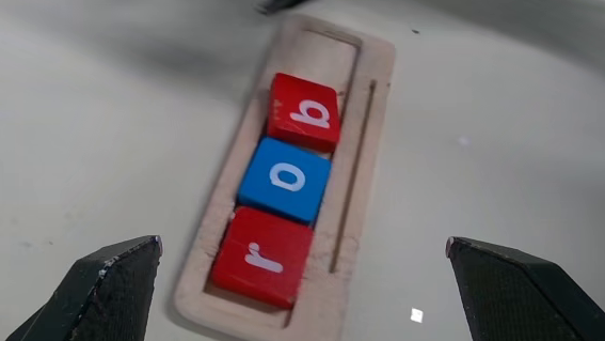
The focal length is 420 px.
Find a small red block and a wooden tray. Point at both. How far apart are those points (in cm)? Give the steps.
Small red block: at (260, 261), depth ≈ 15.0 cm
Wooden tray: at (315, 50), depth ≈ 21.3 cm
Offset in the image plane ≈ 10.4 cm
Depth offset = 21.3 − 15.0 = 6.3 cm
Straight-line distance = √(offset in the image plane² + depth offset²) = √(10.4² + 6.3²) = 12.2 cm
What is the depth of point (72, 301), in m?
0.07
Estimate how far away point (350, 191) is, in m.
0.17
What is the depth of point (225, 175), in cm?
17.0
